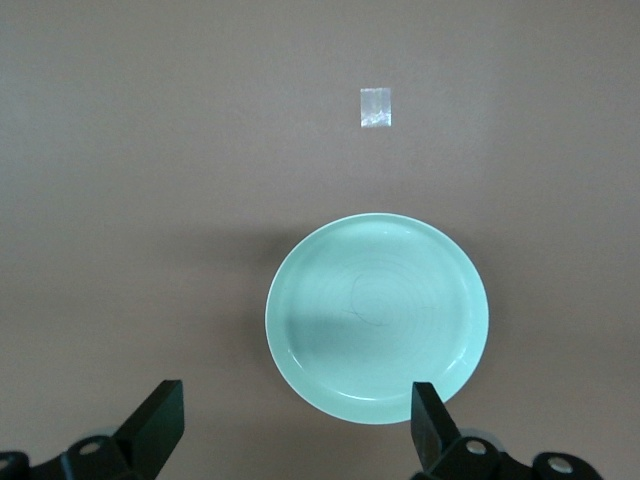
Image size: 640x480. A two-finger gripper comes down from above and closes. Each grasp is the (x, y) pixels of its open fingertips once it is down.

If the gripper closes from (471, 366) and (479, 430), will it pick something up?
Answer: No

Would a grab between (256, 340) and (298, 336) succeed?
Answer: Yes

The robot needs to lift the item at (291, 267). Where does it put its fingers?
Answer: [[367, 377], [375, 440]]

